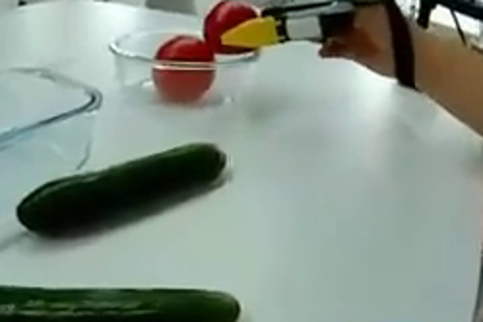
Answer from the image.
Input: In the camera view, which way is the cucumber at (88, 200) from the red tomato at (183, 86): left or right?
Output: Left
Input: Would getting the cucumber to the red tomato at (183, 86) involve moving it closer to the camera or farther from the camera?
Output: Farther
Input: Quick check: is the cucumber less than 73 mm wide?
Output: Yes
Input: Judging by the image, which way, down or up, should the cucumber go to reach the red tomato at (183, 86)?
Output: Up
